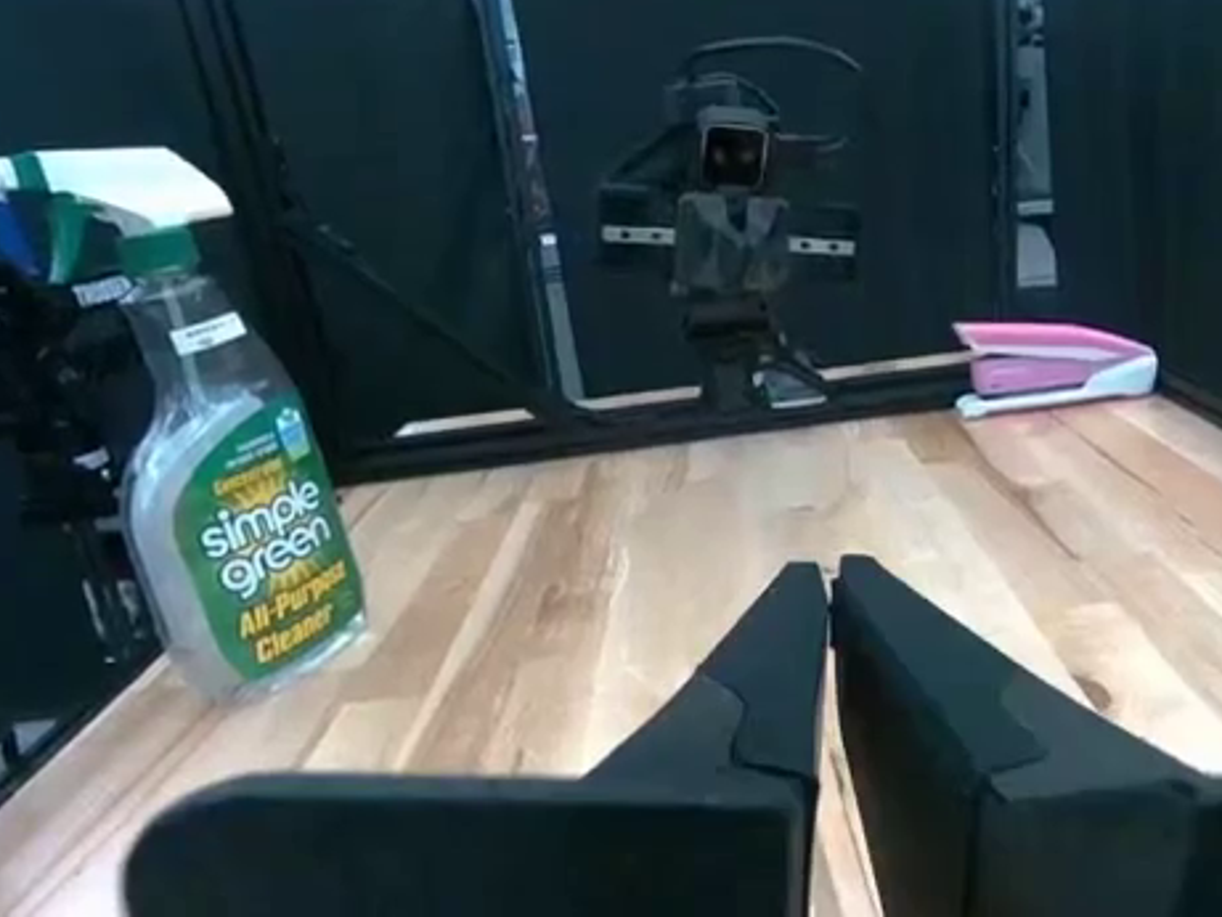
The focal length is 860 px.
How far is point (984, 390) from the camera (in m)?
0.73
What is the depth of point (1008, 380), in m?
0.73
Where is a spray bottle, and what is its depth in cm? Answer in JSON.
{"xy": [234, 520], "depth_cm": 43.1}
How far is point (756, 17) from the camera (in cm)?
105.5
